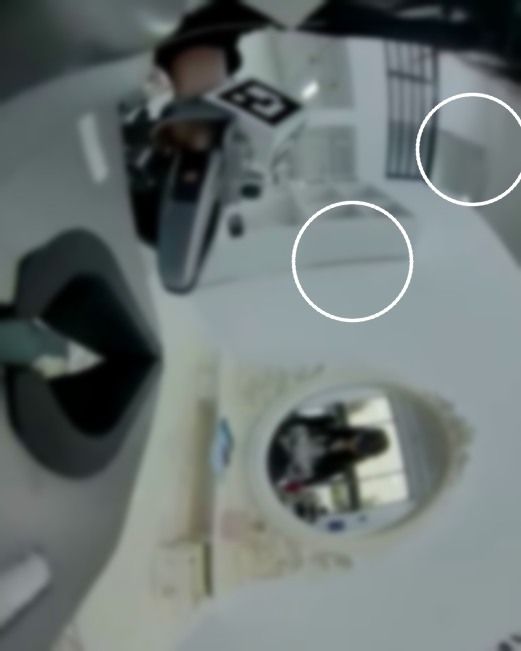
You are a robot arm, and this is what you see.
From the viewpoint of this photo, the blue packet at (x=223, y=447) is 46.4 centimeters away.
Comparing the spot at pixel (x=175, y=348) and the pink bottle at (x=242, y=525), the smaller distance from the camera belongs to the pink bottle at (x=242, y=525).
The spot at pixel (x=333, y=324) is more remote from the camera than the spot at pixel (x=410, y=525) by 53.2 centimeters.
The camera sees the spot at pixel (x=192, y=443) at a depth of 49.0 centimeters.
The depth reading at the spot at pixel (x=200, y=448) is 52.0 centimeters.
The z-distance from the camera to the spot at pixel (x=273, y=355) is 77.2 centimeters.
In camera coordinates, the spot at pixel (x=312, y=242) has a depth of 105.4 centimeters.
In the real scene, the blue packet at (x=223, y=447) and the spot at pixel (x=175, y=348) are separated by 30.0 centimeters, point to point.
